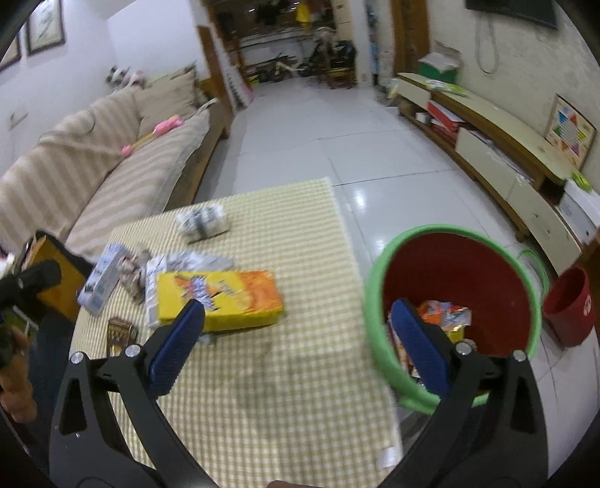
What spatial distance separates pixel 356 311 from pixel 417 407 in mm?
135

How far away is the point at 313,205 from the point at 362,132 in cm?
142.9

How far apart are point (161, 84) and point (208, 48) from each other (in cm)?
65.2

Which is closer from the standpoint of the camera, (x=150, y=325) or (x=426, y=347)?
(x=426, y=347)

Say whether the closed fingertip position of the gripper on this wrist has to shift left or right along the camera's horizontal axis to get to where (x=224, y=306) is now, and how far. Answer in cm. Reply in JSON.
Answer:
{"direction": "left", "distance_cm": 7.5}

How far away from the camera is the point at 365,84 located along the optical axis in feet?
8.359

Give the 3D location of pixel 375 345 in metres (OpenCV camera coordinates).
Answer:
(0.076, 0.108, 0.201)

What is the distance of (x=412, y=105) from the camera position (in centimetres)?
145.1

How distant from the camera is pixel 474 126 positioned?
91.6 cm

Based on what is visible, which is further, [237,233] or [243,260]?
[237,233]

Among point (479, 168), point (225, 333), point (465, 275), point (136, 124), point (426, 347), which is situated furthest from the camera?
point (136, 124)

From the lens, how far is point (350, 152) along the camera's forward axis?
1.358m

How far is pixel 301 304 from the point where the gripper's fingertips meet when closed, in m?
0.150

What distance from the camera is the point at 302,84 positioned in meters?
3.102

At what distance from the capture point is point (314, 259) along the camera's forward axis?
1.030 ft

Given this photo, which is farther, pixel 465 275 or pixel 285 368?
pixel 465 275

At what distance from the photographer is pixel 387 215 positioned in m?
0.958

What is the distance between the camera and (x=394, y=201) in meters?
1.015

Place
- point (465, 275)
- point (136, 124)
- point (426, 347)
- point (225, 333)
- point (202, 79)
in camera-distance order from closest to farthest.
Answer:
point (426, 347) → point (225, 333) → point (465, 275) → point (136, 124) → point (202, 79)

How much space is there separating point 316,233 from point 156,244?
30.7 cm

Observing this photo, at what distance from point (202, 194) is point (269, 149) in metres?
0.575

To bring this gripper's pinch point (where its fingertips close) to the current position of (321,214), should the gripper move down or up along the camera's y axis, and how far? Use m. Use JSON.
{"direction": "up", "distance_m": 0.071}

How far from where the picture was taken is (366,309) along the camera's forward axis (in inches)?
8.83

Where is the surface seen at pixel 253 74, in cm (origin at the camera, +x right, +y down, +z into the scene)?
(-86.6, -308.5, 356.6)

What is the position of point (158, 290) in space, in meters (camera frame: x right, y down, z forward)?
(-0.139, 0.054, 0.195)

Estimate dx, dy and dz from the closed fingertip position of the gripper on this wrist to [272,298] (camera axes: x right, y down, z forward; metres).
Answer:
(-0.030, 0.031, 0.114)

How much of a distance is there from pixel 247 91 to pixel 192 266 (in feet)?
10.682
